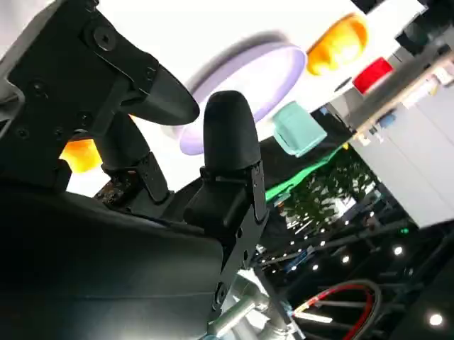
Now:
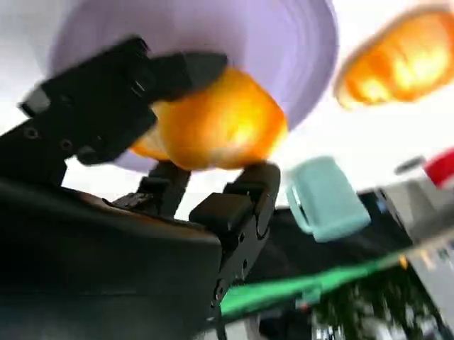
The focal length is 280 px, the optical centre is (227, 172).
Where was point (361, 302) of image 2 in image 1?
[318, 187]
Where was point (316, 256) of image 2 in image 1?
[286, 165]
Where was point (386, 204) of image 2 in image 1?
[328, 108]
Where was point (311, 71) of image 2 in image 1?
[289, 70]
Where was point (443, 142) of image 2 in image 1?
[362, 64]
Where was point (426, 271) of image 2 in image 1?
[362, 147]
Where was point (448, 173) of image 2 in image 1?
[368, 83]
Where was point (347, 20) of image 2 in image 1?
[305, 38]
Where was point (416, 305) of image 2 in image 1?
[359, 176]
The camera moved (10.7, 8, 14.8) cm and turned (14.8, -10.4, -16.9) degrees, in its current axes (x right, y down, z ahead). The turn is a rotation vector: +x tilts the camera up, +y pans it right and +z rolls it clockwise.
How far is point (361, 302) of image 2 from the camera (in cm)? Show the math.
Same point in image 1: (318, 187)
Lens distortion: small
Without the rotation = (318, 187) rotated by (-14.8, 10.4, 16.9) degrees = (365, 305)
Shift in x = 365 - 361 = 4 px, too small to triangulate
Depth by eye ≈ 341.5 cm
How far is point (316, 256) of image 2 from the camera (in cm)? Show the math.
Same point in image 1: (286, 165)
Lens distortion: small
Without the rotation = (286, 165) rotated by (-14.8, 10.4, 16.9) degrees = (333, 267)
Shift in x = 333 - 316 = 17 px
Pixels from centre = 333 - 227 = 106 px
Depth = (focal length × move right - pixels from centre × move ahead) / shift = (280 × 10.7 - 106 × 14.8) / 17 = (2996 - 1568.8) / 17 = 1427.2 / 17 = 84.0 cm
